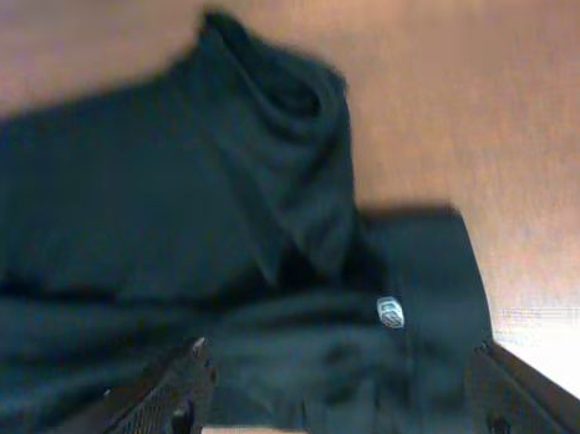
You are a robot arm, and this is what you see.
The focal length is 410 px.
Which direction, left or right, aligns the end effector with the small white label at (390, 311)? Use a full sentence.
The lateral correction needed for the small white label at (390, 311) is to the right.
sideways move needed to align with the black garment at (156, 225)? Use a full sentence.
Compared with the fingertips, the black garment at (156, 225) sits off to the side by 15.9 centimetres to the left.
Compute the depth of the black garment at (156, 225) in camera coordinates. Use a full sentence.
The picture puts the black garment at (156, 225) at a depth of 34.8 centimetres.
What's the range from the camera to the small white label at (390, 311)? Use a full sentence.
In this image, the depth of the small white label at (390, 311) is roughly 30.1 centimetres.
